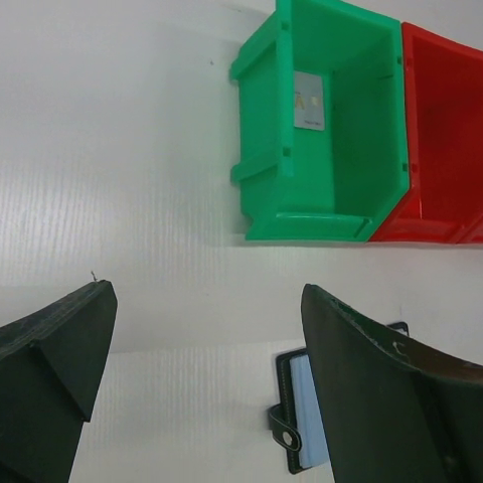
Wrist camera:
To line up with the red bin at (x=454, y=166), the gripper must shift right.
